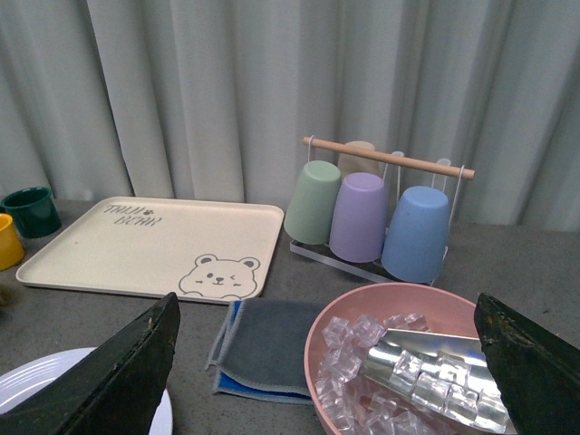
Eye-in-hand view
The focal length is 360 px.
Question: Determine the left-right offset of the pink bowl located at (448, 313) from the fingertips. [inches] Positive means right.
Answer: 6.1

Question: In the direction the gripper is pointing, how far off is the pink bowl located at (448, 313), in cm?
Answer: 20.0

